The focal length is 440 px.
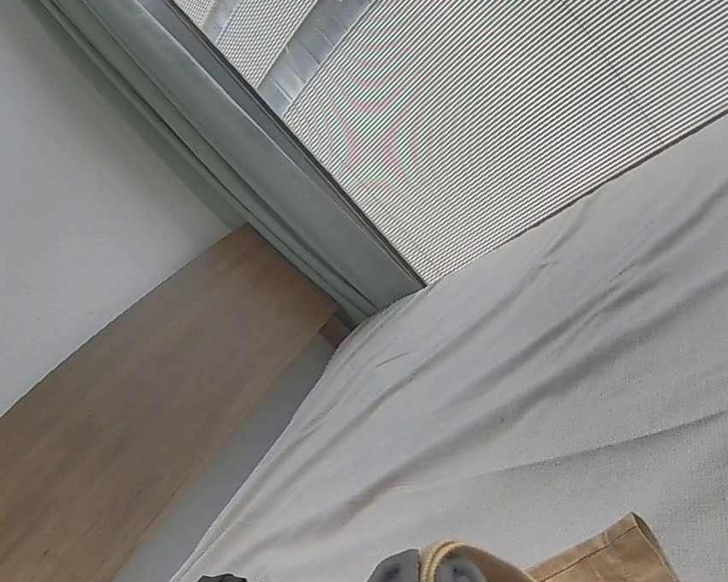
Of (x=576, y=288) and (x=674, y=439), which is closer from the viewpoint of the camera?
(x=674, y=439)

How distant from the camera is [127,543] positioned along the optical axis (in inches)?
30.85

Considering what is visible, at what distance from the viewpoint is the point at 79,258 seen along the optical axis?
1.073 m

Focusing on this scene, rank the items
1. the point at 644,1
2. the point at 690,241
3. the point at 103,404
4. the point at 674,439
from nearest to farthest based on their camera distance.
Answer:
1. the point at 674,439
2. the point at 690,241
3. the point at 644,1
4. the point at 103,404

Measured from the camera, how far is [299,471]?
74.4 centimetres

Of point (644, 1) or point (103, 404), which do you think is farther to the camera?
point (103, 404)

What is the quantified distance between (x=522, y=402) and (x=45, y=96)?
1.588 meters

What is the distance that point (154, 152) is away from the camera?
1358 millimetres

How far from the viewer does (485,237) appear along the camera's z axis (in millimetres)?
1127

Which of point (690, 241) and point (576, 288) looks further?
point (576, 288)

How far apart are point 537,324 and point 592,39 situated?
2.195 ft

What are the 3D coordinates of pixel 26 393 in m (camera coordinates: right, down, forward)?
(-0.730, 0.203, 0.824)

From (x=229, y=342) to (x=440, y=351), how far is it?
25.30 inches

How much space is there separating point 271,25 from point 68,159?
2.278ft

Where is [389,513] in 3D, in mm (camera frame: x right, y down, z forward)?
(24, 242, 452)

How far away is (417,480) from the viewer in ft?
1.531

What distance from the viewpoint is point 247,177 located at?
1.218 meters

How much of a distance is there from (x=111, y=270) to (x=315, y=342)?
59.7 cm

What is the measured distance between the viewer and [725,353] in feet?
0.896

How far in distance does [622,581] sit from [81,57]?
5.953 feet

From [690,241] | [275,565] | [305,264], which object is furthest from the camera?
[305,264]

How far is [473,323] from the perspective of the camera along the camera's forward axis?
0.719 meters

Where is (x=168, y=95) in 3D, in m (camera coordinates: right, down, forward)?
(-0.559, -0.551, 1.173)
